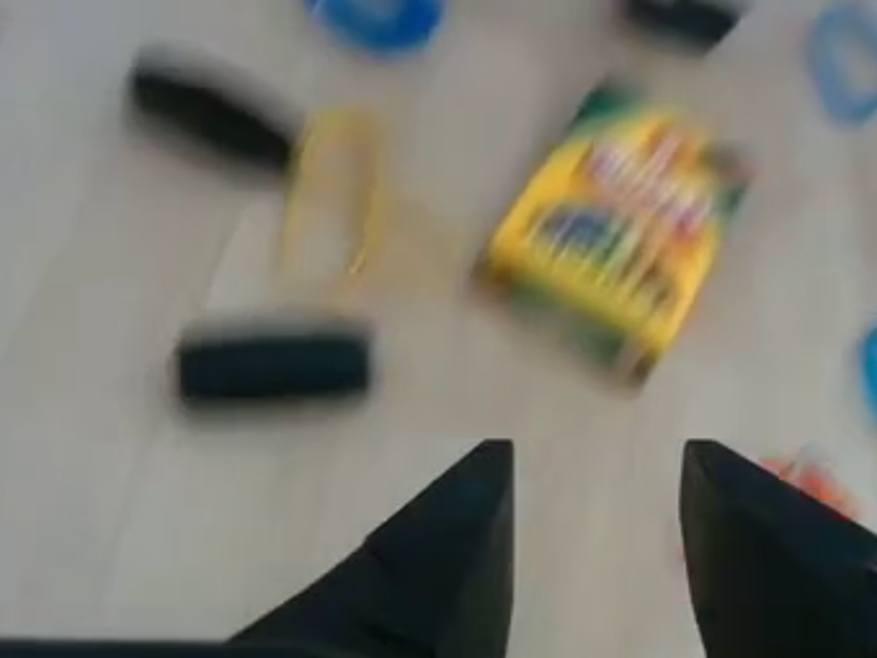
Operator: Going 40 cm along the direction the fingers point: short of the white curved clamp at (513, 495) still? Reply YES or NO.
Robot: not visible
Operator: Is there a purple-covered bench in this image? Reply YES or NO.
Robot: NO
